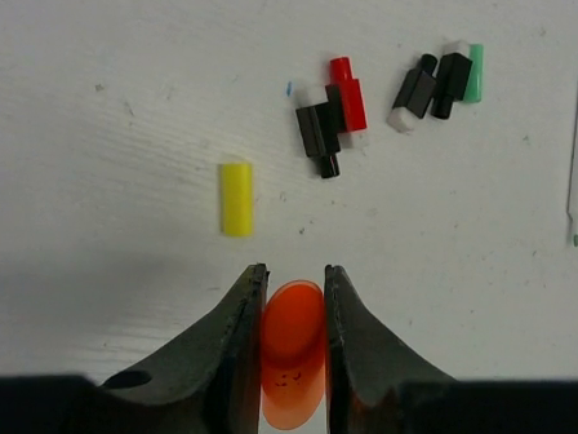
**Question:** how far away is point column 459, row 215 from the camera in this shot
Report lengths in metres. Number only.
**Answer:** 0.269

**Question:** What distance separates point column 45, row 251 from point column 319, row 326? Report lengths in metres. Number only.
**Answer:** 0.110

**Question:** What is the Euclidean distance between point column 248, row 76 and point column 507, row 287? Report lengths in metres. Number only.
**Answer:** 0.194

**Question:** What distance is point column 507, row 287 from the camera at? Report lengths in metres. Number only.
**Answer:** 0.289

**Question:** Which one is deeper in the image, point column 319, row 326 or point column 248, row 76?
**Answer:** point column 248, row 76

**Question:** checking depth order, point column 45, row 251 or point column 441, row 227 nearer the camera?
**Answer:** point column 45, row 251

